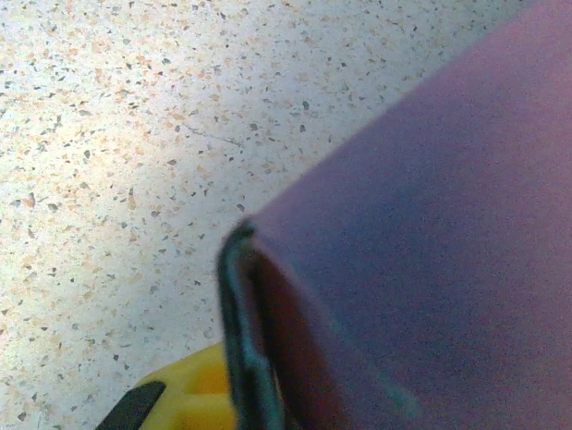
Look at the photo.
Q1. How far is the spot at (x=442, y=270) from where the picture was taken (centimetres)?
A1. 15.3 cm

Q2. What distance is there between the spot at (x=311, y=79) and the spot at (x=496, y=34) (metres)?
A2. 0.105 m

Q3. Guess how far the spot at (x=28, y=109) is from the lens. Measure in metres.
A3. 0.156 m

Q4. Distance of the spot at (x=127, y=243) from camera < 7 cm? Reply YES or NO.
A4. NO

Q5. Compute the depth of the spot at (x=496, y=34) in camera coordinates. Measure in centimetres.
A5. 18.8 cm

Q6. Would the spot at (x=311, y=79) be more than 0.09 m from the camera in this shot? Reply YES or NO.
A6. YES

